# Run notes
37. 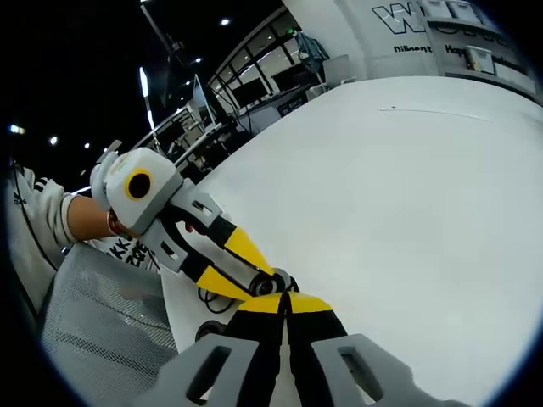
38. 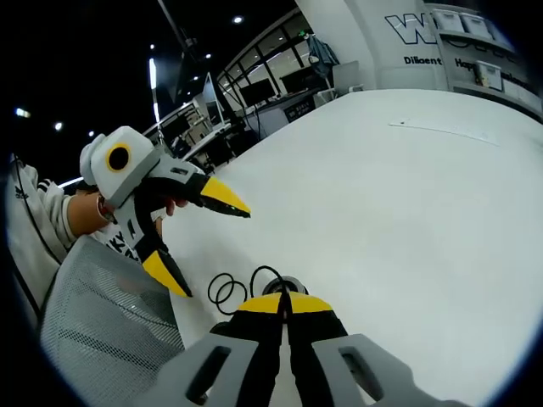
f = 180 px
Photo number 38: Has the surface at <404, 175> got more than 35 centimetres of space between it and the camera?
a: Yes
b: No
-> b
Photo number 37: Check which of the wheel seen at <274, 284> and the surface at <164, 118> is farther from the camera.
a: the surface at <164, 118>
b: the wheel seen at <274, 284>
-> a
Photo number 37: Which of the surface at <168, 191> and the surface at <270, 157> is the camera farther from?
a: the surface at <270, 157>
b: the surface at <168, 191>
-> a
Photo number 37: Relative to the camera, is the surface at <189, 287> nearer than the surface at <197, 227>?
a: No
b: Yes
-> a
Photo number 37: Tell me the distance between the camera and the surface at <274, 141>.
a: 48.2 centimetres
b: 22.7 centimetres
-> a
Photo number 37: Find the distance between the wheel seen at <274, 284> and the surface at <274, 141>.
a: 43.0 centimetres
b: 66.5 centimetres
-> a
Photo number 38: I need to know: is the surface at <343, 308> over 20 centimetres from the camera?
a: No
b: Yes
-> a
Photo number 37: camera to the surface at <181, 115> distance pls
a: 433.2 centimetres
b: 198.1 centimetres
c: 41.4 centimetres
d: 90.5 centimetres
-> a
